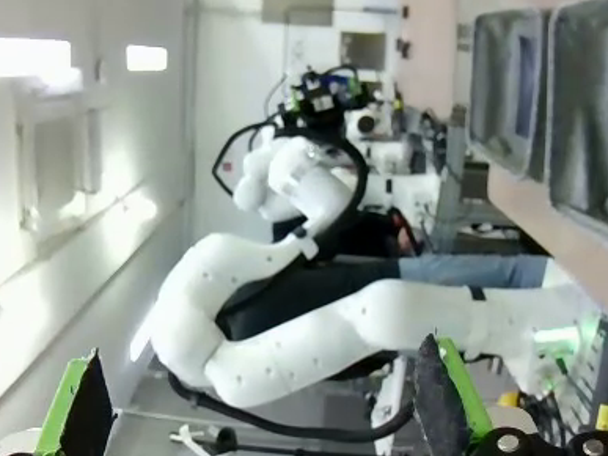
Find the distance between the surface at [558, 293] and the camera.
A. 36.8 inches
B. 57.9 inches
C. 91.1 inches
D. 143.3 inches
A
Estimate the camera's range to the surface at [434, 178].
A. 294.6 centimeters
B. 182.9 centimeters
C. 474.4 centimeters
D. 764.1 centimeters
B
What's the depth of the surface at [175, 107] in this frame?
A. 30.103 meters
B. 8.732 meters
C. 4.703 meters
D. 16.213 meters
C
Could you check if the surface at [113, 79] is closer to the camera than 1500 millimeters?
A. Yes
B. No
B
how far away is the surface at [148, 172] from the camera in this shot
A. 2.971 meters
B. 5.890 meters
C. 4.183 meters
C
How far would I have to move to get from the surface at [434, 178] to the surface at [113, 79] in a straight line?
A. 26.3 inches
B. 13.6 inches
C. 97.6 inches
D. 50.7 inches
C
